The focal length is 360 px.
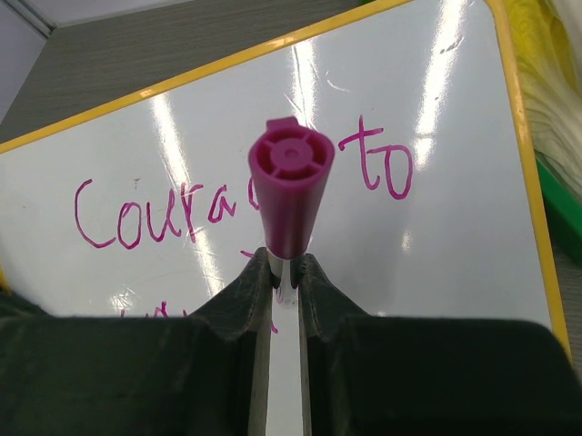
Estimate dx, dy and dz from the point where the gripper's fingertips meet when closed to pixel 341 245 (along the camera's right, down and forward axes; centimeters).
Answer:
(2.9, -0.3, 4.3)

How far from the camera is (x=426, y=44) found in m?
0.167

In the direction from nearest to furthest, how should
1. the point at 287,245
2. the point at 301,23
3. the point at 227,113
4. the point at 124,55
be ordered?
the point at 287,245 < the point at 227,113 < the point at 301,23 < the point at 124,55

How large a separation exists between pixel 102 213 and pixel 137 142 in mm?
54

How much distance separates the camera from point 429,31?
165 mm

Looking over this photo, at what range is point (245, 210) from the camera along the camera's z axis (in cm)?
20.3

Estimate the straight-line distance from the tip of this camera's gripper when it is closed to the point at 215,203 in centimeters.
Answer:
7.6

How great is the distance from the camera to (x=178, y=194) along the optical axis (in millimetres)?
212

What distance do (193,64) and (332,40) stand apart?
360 millimetres

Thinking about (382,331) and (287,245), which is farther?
(287,245)

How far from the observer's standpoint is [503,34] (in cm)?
15.9

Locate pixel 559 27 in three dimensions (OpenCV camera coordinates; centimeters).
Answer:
(15.7, -11.1, 20.7)

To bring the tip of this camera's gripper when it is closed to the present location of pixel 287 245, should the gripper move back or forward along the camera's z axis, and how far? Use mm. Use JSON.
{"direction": "back", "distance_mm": 60}

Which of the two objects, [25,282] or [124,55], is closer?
[25,282]

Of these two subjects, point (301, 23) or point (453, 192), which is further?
point (301, 23)

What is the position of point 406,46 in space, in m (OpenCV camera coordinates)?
(0.055, -0.082, 0.169)

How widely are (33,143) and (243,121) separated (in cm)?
14.7

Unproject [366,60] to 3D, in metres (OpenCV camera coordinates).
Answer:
(0.036, -0.077, 0.174)

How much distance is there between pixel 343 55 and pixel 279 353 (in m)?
0.169

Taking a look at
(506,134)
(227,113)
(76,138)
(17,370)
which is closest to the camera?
(17,370)

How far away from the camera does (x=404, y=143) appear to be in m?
0.177

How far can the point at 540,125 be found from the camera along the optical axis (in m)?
0.229

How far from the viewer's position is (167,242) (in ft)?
0.720

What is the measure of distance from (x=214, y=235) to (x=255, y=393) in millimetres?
150

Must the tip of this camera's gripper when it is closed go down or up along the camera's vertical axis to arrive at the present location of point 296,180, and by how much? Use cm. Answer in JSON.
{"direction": "up", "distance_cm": 2.4}

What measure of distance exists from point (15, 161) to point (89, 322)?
0.875 feet

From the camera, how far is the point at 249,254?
0.207 metres
